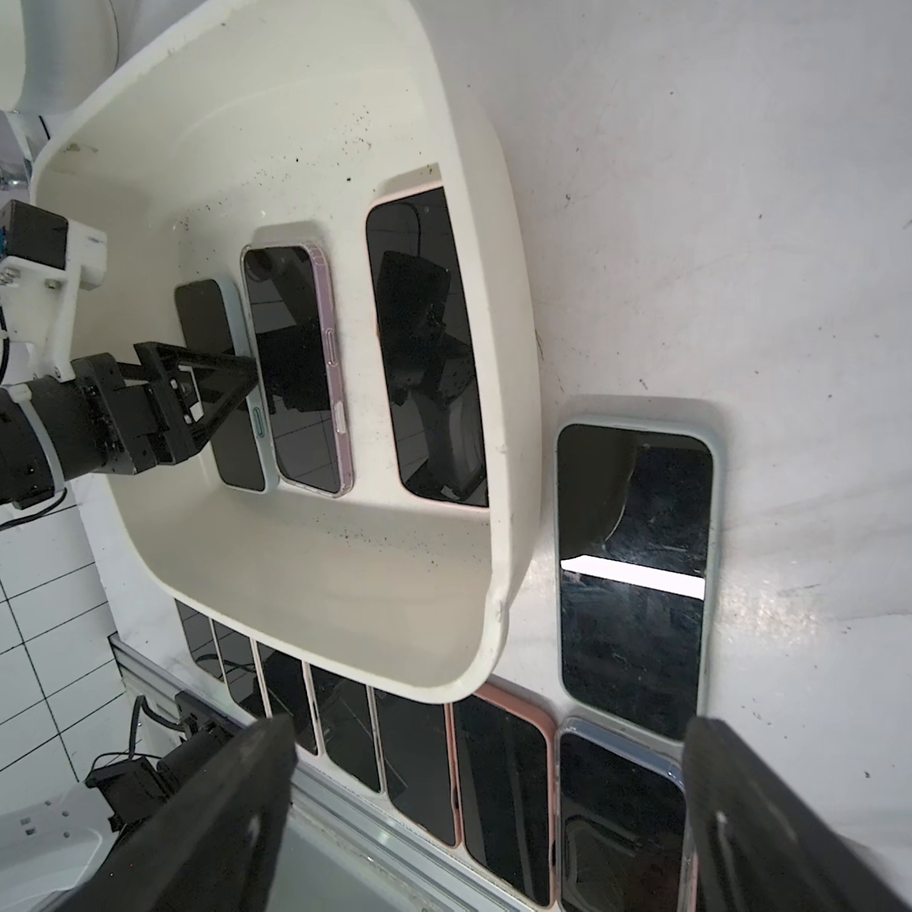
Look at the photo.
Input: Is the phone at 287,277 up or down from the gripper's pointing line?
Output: Up
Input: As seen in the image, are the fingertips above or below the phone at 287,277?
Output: Below
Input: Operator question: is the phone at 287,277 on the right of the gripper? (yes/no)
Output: No
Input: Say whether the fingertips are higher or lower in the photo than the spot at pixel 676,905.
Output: Higher
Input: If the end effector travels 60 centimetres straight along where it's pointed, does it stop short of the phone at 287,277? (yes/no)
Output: No
